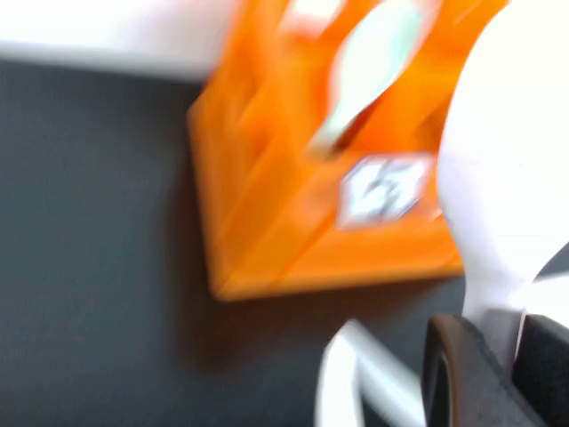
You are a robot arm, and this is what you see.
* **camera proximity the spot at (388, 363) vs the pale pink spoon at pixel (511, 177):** the pale pink spoon at pixel (511, 177)
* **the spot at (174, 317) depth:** 13in
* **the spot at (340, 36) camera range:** 12in
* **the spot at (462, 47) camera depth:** 14in
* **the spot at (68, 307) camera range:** 12in
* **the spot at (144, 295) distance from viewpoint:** 13in
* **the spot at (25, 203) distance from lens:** 13in
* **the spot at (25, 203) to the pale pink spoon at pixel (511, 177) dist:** 11in
